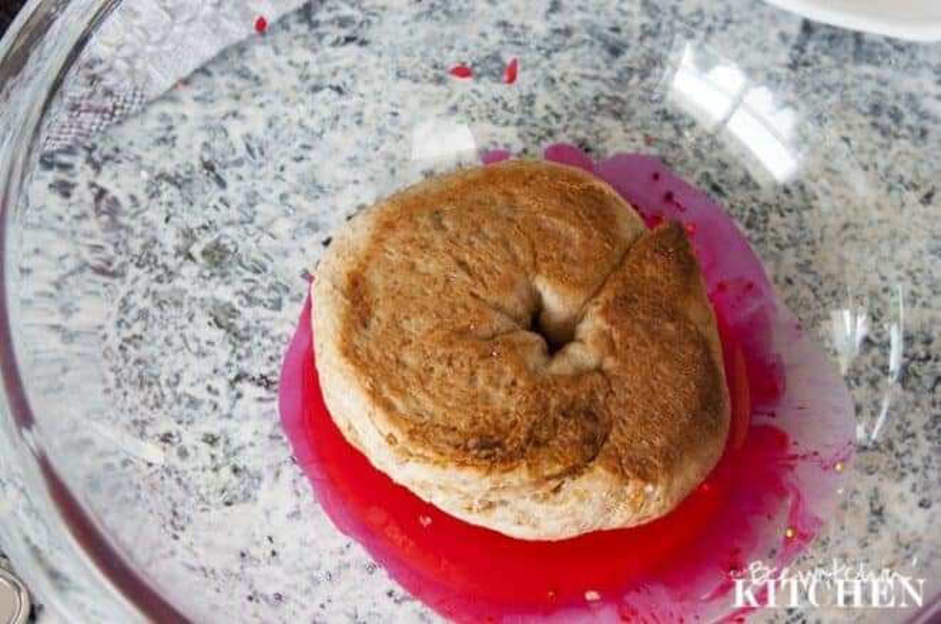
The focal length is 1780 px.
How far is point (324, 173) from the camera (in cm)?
43.4
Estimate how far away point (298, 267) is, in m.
0.42
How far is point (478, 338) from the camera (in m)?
0.37
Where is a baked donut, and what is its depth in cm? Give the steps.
Location: (522, 349)
Edges: (325, 255), (722, 446)
Span in the image = √((722 - 325)² + (446 - 255)²) = 441 px
Physical span ≈ 9.2 cm
Depth = focal length · physical span / span in the image = 1780 · 9.2 / 441 = 37.1 cm
